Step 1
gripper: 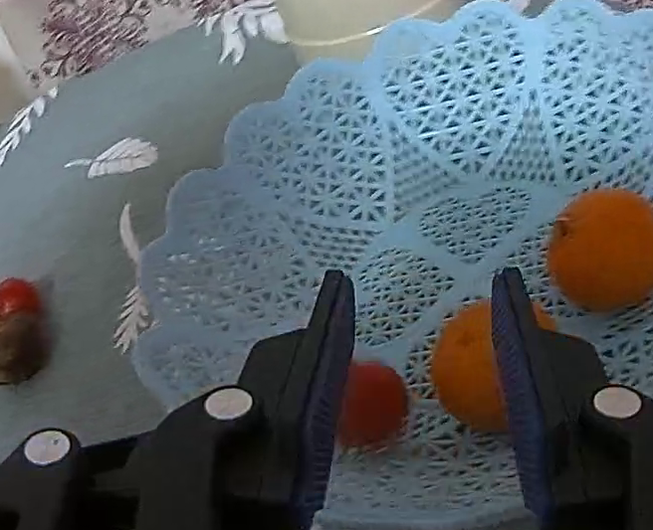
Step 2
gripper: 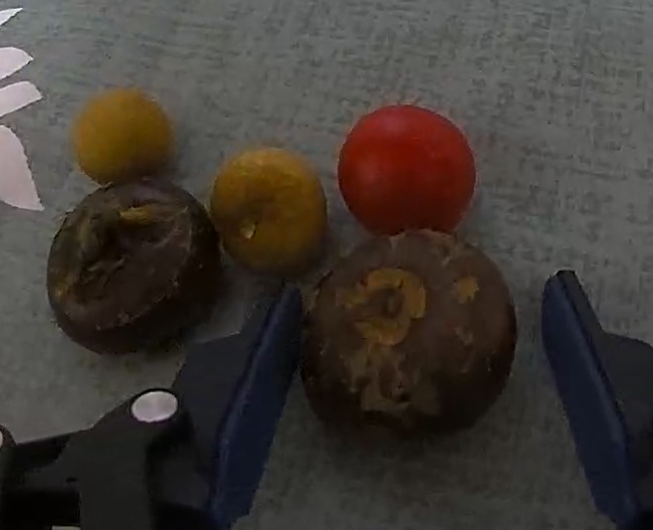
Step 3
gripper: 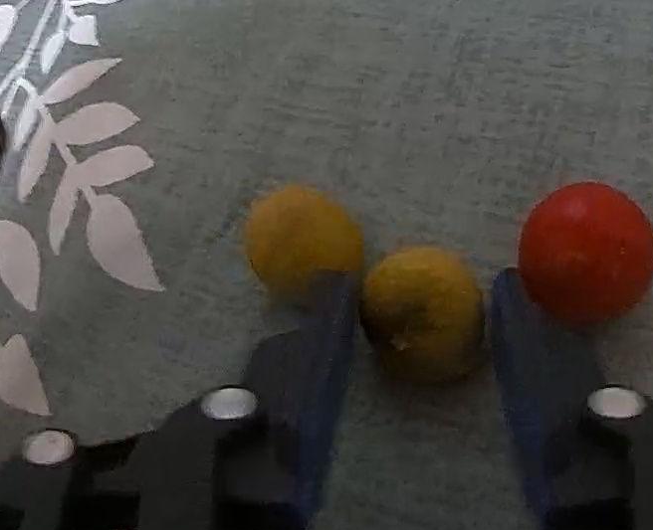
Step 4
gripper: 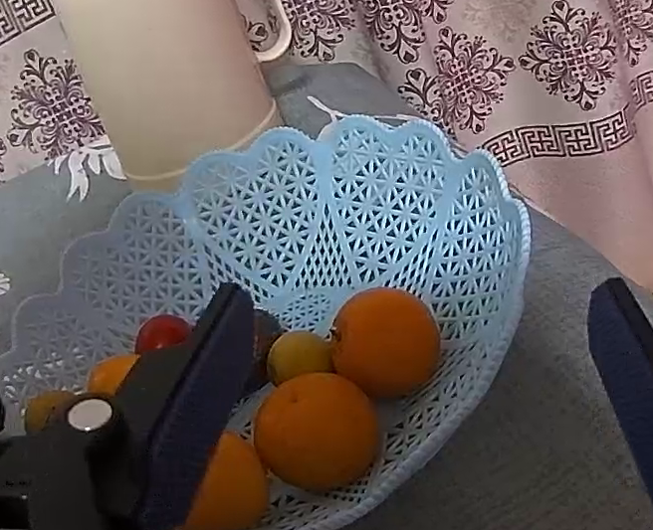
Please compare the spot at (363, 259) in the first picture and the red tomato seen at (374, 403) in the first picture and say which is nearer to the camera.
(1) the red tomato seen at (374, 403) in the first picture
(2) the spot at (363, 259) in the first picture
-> 1
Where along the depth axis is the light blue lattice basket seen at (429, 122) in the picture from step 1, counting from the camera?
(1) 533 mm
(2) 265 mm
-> 2
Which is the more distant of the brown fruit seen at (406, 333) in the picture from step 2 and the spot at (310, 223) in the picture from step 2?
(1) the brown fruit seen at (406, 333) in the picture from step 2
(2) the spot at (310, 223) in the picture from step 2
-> 2
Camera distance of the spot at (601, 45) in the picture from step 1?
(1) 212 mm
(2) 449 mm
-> 1
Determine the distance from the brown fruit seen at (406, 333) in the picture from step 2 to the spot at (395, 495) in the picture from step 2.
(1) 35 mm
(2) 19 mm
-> 1
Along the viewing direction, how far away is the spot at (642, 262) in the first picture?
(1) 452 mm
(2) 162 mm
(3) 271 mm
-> 2
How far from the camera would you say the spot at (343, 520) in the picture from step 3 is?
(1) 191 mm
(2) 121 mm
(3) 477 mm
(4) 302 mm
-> 2
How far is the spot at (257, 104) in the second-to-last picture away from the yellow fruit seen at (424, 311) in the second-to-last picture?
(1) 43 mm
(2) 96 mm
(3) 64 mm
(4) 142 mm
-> 2
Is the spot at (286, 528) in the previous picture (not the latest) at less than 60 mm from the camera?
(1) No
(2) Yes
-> 1
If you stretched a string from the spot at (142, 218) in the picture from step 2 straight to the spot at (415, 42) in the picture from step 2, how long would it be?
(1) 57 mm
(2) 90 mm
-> 2
